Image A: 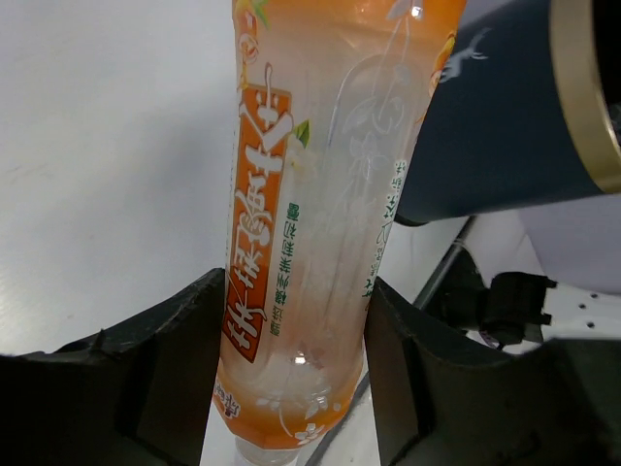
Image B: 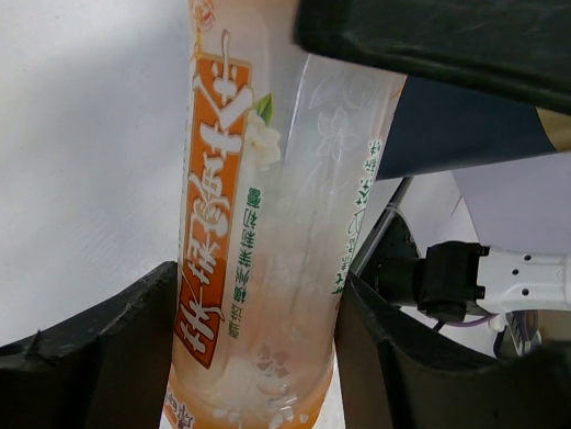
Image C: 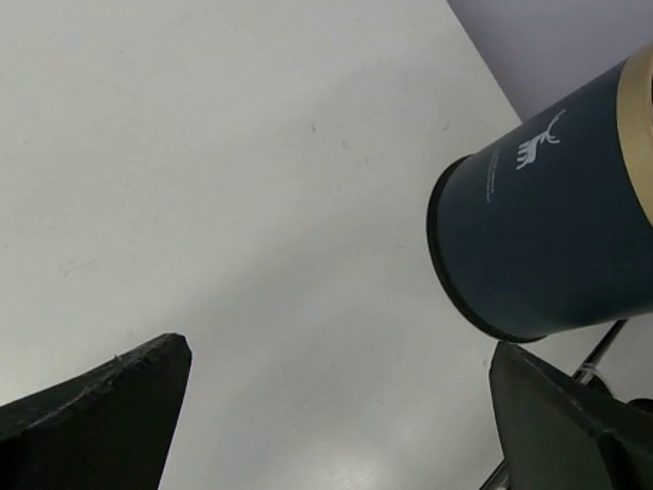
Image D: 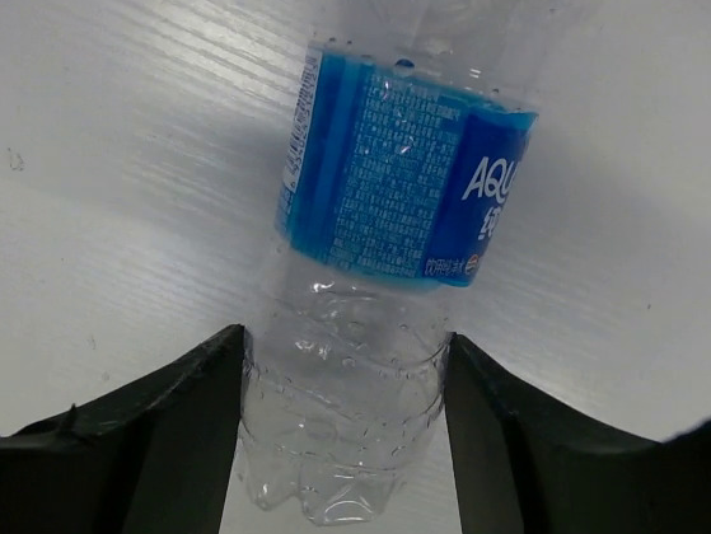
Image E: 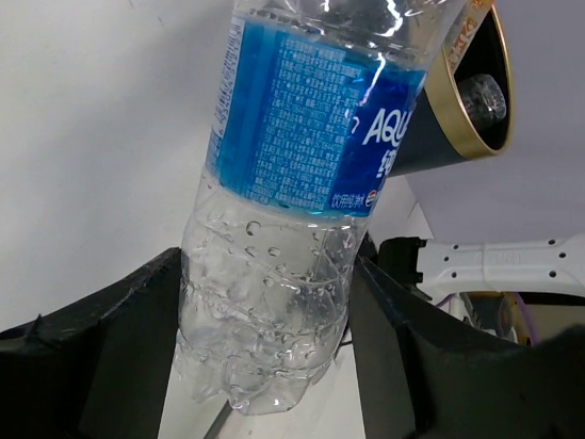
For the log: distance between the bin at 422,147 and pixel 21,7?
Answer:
Around 392 mm.
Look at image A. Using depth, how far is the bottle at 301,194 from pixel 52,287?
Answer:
About 274 mm, straight-line.
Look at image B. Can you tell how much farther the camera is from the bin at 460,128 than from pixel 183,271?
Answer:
The bin at 460,128 sits 253 mm further back.
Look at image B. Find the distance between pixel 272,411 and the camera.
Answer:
124 mm from the camera.
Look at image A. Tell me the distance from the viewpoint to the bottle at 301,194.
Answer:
Close to 98 mm.
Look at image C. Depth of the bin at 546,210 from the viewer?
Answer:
It's 468 mm away.
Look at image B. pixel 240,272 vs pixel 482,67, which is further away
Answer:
Pixel 240,272 is further away.
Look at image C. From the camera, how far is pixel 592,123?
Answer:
Maybe 429 mm.
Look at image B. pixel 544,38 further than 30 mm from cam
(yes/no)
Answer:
yes
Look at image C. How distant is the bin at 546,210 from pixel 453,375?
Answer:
Around 199 mm.
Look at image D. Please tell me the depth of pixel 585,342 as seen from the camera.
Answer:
About 186 mm from the camera.
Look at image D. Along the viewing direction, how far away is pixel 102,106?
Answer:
Depth: 149 mm.
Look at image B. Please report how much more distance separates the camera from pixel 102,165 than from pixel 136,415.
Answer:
Approximately 225 mm.
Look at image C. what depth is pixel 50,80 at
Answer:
479 mm.
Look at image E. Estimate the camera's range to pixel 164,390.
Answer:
Around 121 mm.
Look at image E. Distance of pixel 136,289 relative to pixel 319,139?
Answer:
Around 58 mm, point to point.
